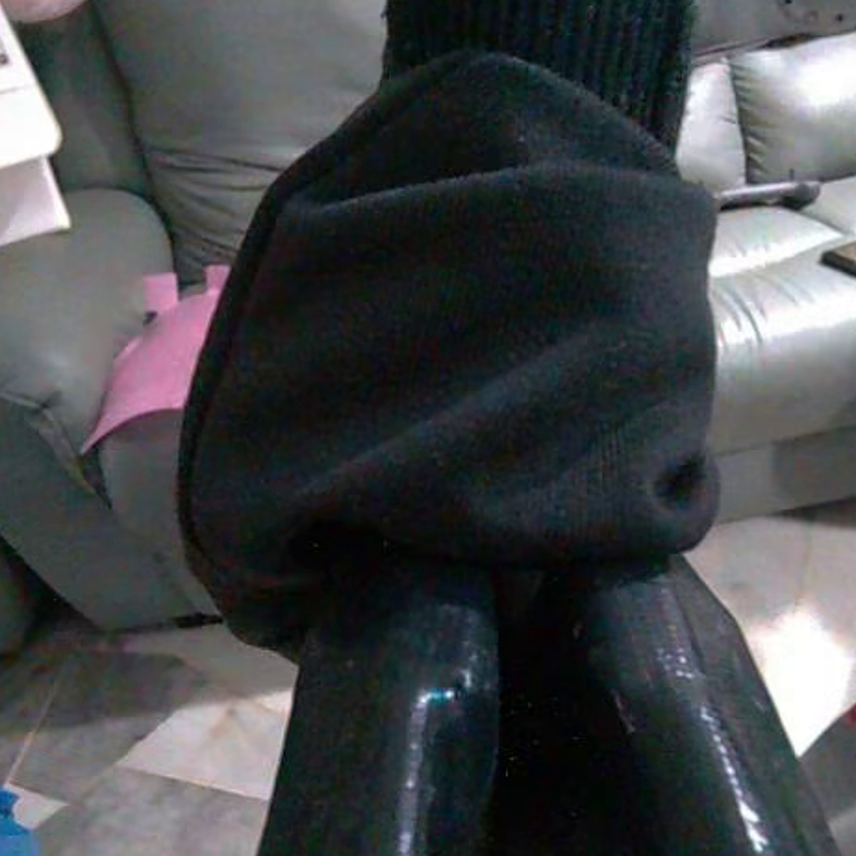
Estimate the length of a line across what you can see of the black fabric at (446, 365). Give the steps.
Physical span ≈ 4.6 cm
Opposite edges: (445, 58), (448, 560)
Span in pixels = √((448 − 445)² + (560 − 58)²) = 502 px
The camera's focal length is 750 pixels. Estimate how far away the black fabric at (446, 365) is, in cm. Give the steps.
Depth = focal length × physical span ÷ span in pixels = 750 × 4.6 ÷ 502 = 6.9 cm
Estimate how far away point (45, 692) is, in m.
1.041
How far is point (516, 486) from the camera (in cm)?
6.3
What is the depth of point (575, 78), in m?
0.073
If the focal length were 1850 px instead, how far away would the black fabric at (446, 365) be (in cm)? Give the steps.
Depth = focal length × physical span ÷ span in pixels = 1850 × 4.6 ÷ 502 = 17.0 cm
